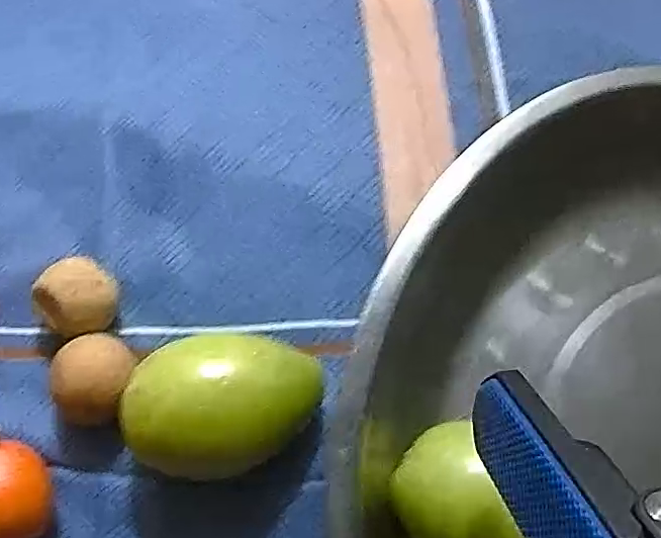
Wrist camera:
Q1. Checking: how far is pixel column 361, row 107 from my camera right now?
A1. 20.1 centimetres

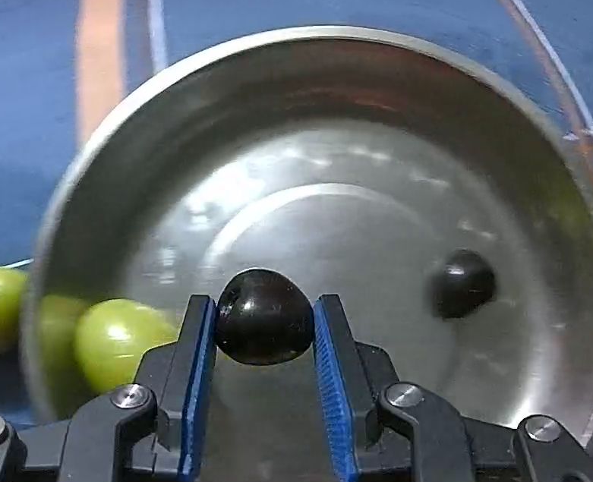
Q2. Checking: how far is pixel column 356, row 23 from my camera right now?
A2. 21.6 centimetres

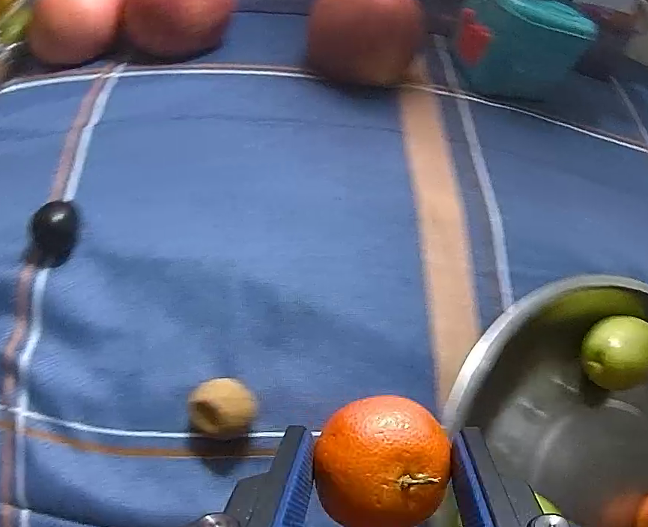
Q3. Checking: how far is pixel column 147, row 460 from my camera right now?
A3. 17.0 centimetres

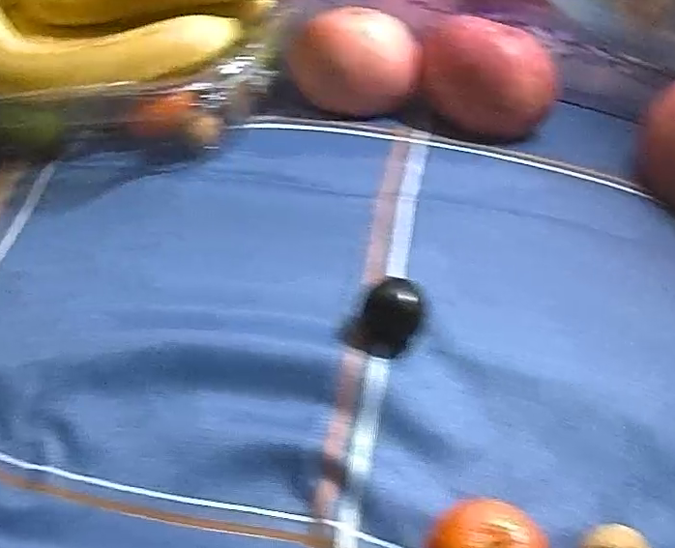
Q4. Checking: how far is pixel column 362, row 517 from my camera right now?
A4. 18.9 centimetres

